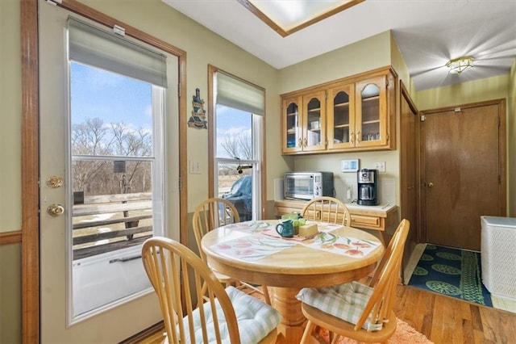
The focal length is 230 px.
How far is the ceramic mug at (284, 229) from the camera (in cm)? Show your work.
Edge pixels: (275, 229), (294, 229)
Physical size ≈ 11.6 cm
Size in the image = 294 − 275 = 19 px
Depth = focal length × physical size ÷ size in the image = 230 × 11.6 ÷ 19 = 140.4 cm
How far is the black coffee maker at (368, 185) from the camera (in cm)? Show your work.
Edge pixels: (367, 168), (367, 205)
Physical size ≈ 38.7 cm
Size in the image = 205 − 168 = 37 px
Depth = focal length × physical size ÷ size in the image = 230 × 38.7 ÷ 37 = 240.6 cm
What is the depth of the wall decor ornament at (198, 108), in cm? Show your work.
Edge pixels: (197, 87), (197, 128)
Physical size ≈ 36.5 cm
Size in the image = 128 − 87 = 41 px
Depth = focal length × physical size ÷ size in the image = 230 × 36.5 ÷ 41 = 204.8 cm
